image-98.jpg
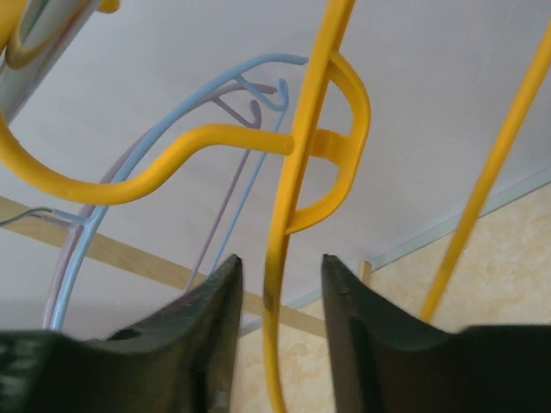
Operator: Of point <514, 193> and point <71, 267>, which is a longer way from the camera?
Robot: point <514, 193>
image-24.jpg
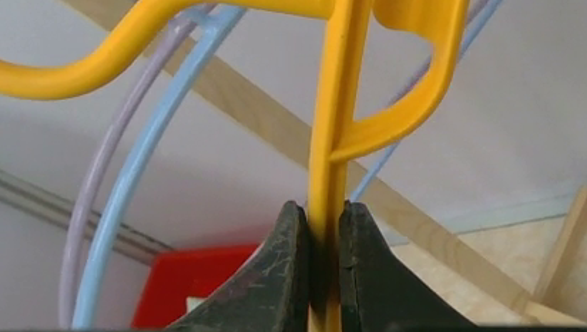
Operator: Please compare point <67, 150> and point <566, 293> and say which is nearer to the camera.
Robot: point <566, 293>
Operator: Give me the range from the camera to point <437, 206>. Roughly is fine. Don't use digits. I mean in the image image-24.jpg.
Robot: seventy-three centimetres
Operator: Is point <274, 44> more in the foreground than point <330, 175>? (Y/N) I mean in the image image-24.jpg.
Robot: N
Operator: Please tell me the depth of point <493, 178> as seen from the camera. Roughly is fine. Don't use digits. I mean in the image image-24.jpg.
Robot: sixty-five centimetres
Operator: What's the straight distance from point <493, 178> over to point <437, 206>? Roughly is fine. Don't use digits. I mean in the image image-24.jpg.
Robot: ten centimetres
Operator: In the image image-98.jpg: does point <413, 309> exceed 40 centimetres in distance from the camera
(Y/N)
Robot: Y
